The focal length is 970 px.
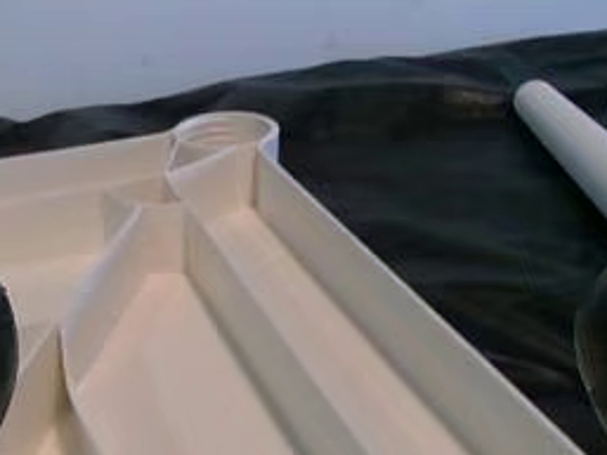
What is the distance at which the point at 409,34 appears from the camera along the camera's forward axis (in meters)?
0.732

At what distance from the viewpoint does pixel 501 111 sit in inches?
22.87

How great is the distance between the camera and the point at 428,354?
12.62 inches

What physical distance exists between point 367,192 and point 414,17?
11.35 inches

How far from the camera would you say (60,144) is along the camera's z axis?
560 mm

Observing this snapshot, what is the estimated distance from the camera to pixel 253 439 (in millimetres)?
301

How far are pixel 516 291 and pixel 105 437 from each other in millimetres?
178

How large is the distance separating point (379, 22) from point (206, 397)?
460 mm

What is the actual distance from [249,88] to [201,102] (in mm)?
32

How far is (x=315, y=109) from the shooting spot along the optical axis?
0.590 m

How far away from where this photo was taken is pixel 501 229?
44.2 centimetres

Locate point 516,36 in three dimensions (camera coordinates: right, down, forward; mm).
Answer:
(168, -151, 768)

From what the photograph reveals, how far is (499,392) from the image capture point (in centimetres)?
29.2

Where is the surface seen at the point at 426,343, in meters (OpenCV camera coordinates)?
(0.042, 0.039, 0.324)

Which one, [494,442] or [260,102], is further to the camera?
[260,102]

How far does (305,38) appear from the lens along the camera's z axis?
70.4 centimetres

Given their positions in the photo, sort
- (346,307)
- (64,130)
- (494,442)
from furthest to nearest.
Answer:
(64,130) → (346,307) → (494,442)

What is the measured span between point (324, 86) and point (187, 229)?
8.87 inches

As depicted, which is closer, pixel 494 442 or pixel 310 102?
pixel 494 442

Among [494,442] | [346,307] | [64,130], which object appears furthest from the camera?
[64,130]

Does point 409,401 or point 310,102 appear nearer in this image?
point 409,401

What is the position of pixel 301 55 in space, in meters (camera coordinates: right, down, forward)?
(-0.002, -0.127, 0.706)
